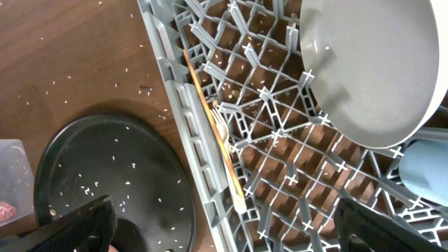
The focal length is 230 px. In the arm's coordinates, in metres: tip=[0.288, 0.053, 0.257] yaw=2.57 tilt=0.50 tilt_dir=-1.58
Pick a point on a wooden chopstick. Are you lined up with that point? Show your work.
Wooden chopstick: pixel (225, 153)
Going straight down, the gripper lands at: (270, 146)
Error right in the image ≈ -0.062 m
Error up in the image ≈ -0.009 m
Image right, in the arm's axes = (cos(yaw), sin(yaw)) = (cos(2.57), sin(2.57)) = (-0.841, 0.541)
Image up, in the arm's axes = (-sin(yaw), cos(yaw)) = (-0.541, -0.841)
Move = error right × image right + error up × image up = -0.062 × (-0.841, 0.541) + (-0.009) × (-0.541, -0.841) = (0.057, -0.026) m
Goal = tip + move = (0.288, 0.053) + (0.057, -0.026) = (0.345, 0.027) m
Distance to move = √(0.057² + (-0.026)²) = 0.063 m
Lined up (within 0.02 m)? 0.063 ≥ 0.02, so no
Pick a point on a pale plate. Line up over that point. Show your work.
Pale plate: pixel (374, 42)
Going straight down, the gripper lands at: (270, 146)
Error right in the image ≈ 0.101 m
Error up in the image ≈ 0.110 m
Image right, in the arm's axes = (cos(yaw), sin(yaw)) = (cos(2.57), sin(2.57)) = (-0.841, 0.541)
Image up, in the arm's axes = (-sin(yaw), cos(yaw)) = (-0.541, -0.841)
Move = error right × image right + error up × image up = 0.101 × (-0.841, 0.541) + 0.110 × (-0.541, -0.841) = (-0.144, -0.038) m
Goal = tip + move = (0.288, 0.053) + (-0.144, -0.038) = (0.144, 0.015) m
Distance to move = √((-0.144)² + (-0.038)²) = 0.149 m
Lined up before moving (within 0.02 m)? 0.149 ≥ 0.02, so no
